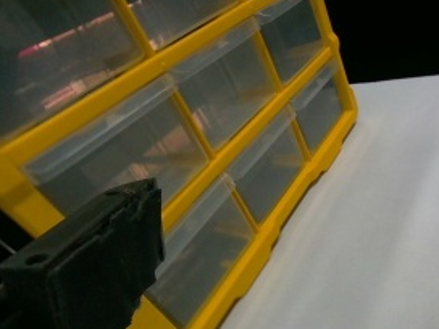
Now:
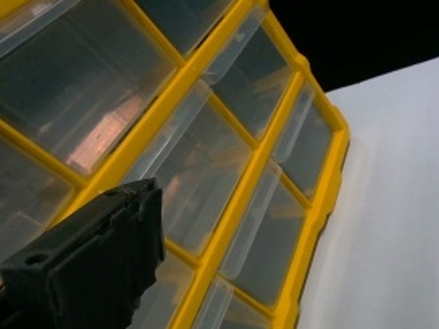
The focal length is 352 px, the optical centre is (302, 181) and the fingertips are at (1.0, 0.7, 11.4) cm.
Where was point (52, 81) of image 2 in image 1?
out of view
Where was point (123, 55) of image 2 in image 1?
out of view
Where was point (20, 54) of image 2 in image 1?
out of view
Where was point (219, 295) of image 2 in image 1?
[223, 186]
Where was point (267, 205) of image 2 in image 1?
[277, 136]
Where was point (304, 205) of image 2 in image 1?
[305, 156]
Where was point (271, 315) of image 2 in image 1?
[257, 229]
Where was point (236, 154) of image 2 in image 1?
[261, 92]
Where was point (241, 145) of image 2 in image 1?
[267, 86]
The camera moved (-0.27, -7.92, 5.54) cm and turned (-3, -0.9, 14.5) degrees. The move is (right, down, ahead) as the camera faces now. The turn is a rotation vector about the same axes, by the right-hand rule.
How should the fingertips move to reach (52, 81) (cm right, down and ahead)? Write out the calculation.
Same point in image 1: out of view, so can't triangulate
Depth by eye: about 19.9 cm
Right of the camera: about -14.3 cm
Down from the camera: about -5.7 cm
From the fingertips = (right, down, depth) - fingertips = (-14.3, -5.7, 19.9) - (1.0, 0.7, 11.4) = (-15.3, -6.4, 8.5) cm
Between the fingers? no
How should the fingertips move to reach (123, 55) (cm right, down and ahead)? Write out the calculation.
Same point in image 1: out of view, so can't triangulate
Depth by eye: about 23.5 cm
Right of the camera = (x - centre x) * depth / focal length = (123 - 302) * 23.5 / 352 = -12.0 cm
Down from the camera = (y - centre y) * depth / focal length = (55 - 181) * 23.5 / 352 = -8.4 cm
From the fingertips = (right, down, depth) - fingertips = (-12.0, -8.4, 23.5) - (1.0, 0.7, 11.4) = (-13.0, -9.1, 12.1) cm
Between the fingers? no
